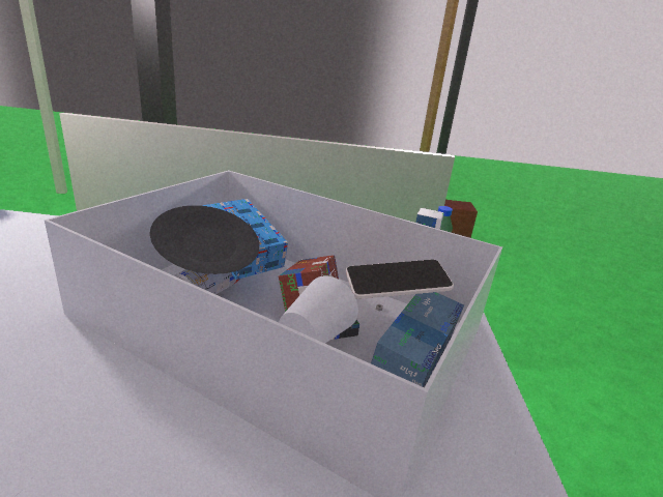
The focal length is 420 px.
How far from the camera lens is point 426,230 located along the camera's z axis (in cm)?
76.0

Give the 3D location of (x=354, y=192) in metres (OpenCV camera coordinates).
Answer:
(0.073, -0.176, 1.318)

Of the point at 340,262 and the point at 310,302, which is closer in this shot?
the point at 310,302

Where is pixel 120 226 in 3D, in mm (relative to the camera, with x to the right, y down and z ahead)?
(-372, -39, 748)

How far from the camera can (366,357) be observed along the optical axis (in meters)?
0.676

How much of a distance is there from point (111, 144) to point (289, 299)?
963 millimetres

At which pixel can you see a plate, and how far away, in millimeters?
[204,239], 713 millimeters

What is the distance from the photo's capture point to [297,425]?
0.496 meters

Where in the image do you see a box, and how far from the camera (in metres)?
(418, 337), 0.613 metres

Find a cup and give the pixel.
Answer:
(322, 310)

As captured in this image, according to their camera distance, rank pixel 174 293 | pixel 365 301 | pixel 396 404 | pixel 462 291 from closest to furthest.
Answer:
1. pixel 396 404
2. pixel 174 293
3. pixel 462 291
4. pixel 365 301

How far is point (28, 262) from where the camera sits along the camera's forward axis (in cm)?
84.3

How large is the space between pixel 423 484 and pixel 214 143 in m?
1.089

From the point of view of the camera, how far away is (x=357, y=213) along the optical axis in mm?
819

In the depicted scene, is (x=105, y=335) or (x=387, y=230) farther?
(x=387, y=230)

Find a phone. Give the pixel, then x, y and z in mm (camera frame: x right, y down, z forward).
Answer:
(398, 279), at (103, 47, 650)

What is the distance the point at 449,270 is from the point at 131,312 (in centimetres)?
52.5

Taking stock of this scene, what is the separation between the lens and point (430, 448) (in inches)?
21.05

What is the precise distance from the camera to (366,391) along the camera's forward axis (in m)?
0.423

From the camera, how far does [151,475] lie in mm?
468

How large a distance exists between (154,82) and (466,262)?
4.703ft
